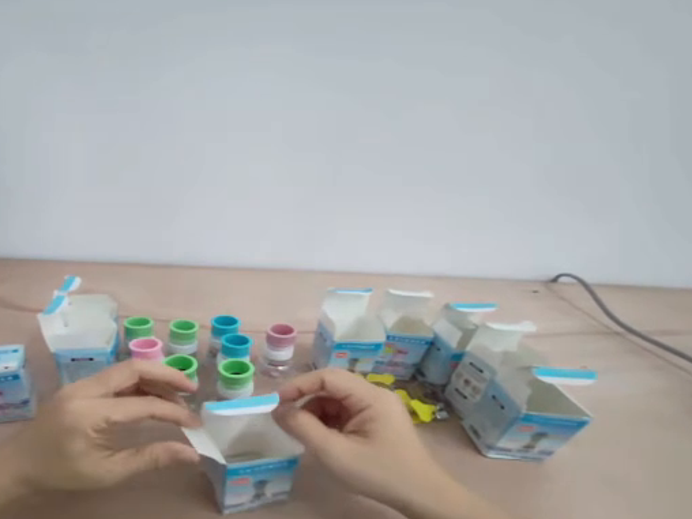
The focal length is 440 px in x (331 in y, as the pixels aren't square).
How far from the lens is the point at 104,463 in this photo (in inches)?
7.56

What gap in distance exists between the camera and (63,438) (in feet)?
0.601

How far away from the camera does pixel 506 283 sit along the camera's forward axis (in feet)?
2.522

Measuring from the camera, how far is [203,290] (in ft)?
1.757

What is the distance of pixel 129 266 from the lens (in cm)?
52.8

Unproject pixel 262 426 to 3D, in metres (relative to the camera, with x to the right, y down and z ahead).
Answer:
(-0.055, 0.154, 0.282)

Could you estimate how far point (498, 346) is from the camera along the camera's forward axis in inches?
15.84

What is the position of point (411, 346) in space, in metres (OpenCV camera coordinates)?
(0.059, 0.107, 0.420)

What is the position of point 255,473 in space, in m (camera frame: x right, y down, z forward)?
(-0.049, 0.164, 0.228)

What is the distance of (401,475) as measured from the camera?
214 millimetres

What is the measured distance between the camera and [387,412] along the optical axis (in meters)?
0.235

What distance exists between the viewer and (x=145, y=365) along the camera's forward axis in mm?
226
